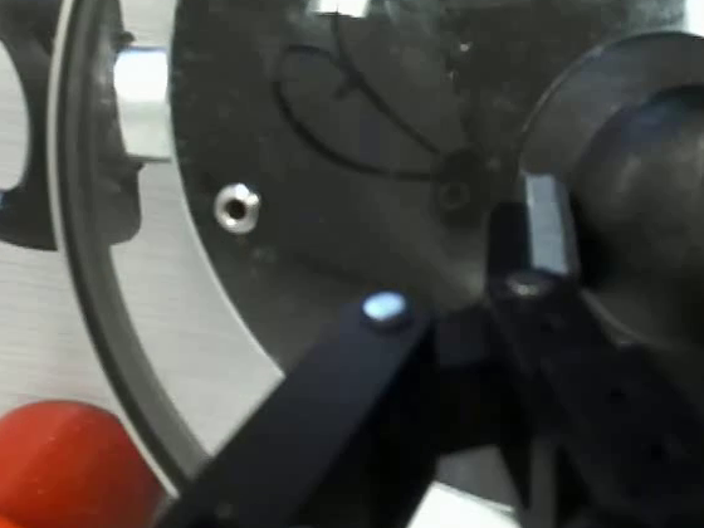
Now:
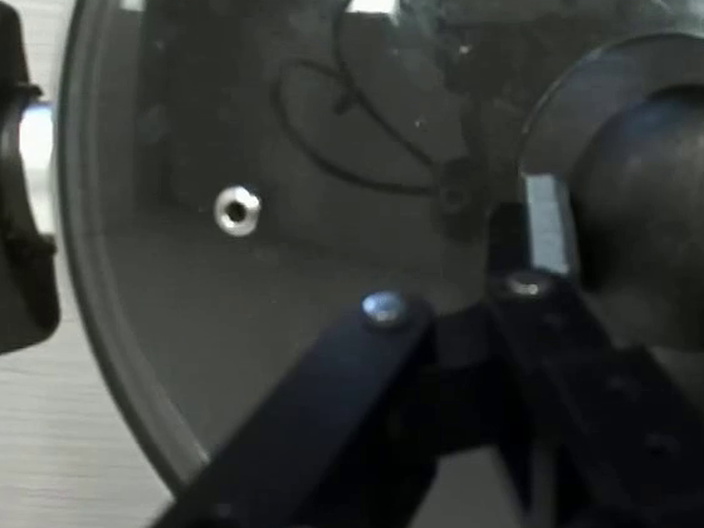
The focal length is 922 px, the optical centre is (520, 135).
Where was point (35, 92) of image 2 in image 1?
[129, 38]
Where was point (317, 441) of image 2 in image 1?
on the gripper
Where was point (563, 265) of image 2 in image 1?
on the gripper
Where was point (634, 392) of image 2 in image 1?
on the gripper
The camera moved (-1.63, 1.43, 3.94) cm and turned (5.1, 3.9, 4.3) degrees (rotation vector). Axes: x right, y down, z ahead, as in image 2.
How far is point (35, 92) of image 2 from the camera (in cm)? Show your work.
In image 1: (129, 38)
Lens distortion: small
Corrected for the turn = (129, 38) rotated by (-5.1, -3.9, -4.3) degrees = (51, 151)
Parallax in y = 151 - 92 = 59 px
Pixels from centre = 151 - 135 = 16 px
Depth = (focal length * move down - pixels from centre * move ahead) / parallax = (922 * 1.43 - 16 * 3.94) / 59 = (1318.46 - 63.04) / 59 = 1255.42 / 59 = 21.3 cm
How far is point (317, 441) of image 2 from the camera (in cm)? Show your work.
In image 1: it moves with the camera, so can't triangulate
Depth: about 9.4 cm
